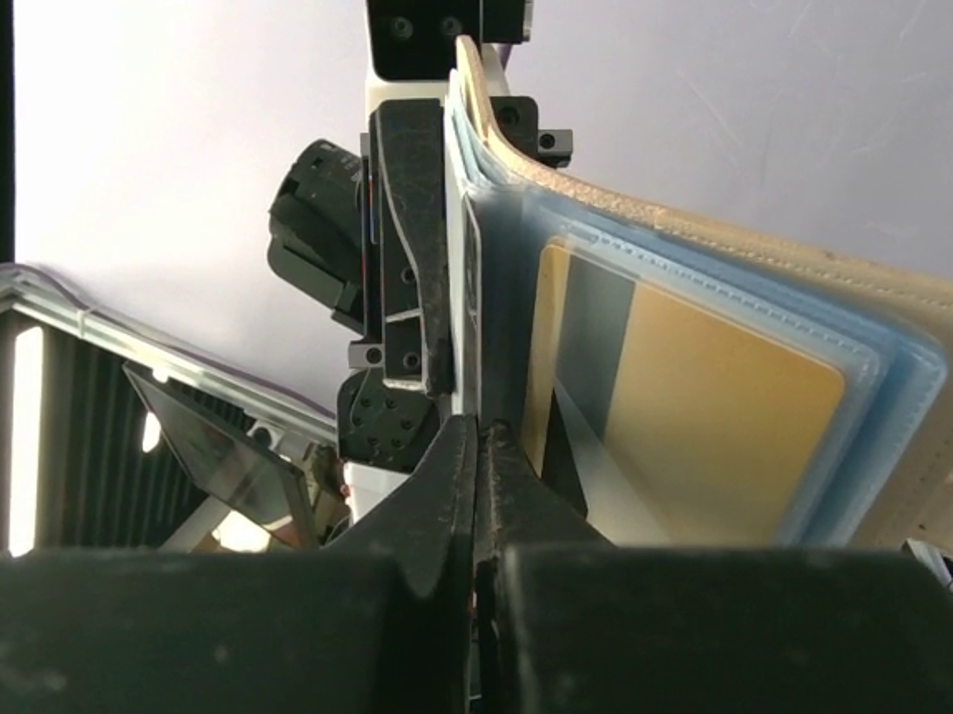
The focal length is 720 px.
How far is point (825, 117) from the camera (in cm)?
57.7
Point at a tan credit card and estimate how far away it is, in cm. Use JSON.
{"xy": [706, 404], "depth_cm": 11.5}
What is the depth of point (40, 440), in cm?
299.5
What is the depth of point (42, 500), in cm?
320.0
